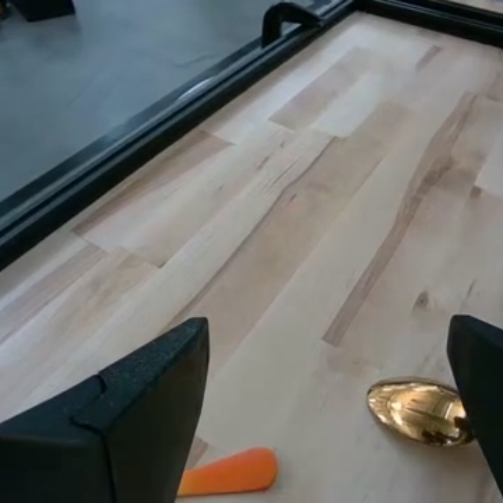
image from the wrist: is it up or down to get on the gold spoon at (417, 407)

down

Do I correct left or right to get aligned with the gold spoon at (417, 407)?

right

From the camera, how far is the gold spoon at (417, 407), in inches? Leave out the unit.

10.6

